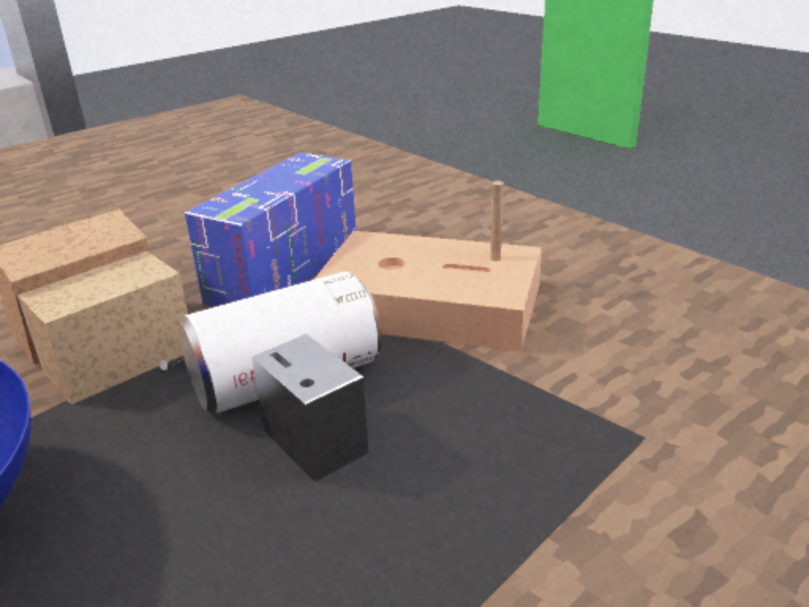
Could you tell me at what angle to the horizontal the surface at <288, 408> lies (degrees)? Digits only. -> 90
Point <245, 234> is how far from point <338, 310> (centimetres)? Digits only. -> 11.7
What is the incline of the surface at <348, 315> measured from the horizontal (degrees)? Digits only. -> 52
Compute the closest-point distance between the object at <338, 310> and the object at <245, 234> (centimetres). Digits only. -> 5.6
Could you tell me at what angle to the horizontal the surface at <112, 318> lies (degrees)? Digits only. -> 90
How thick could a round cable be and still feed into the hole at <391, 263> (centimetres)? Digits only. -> 2.2
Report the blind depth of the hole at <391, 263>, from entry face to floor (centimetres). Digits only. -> 0.7
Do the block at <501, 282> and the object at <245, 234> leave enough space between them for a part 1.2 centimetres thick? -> Yes.
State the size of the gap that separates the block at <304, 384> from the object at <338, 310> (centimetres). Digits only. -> 0.5
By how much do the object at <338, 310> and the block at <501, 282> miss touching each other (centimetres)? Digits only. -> 0.8
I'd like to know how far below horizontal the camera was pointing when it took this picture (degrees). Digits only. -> 30
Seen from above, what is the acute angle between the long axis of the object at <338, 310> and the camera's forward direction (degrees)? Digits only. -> 62
